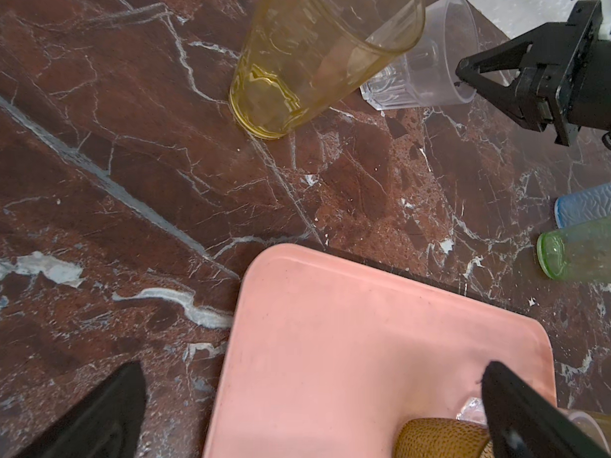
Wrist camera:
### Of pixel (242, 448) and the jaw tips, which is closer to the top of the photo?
the jaw tips

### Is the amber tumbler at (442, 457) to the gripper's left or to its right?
right

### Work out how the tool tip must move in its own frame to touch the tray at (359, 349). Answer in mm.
38 right, 143 down, 129 forward

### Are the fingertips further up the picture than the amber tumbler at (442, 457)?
yes

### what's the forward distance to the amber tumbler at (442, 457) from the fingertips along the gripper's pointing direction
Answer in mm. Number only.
63

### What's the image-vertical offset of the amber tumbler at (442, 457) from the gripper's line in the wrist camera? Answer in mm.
161 down

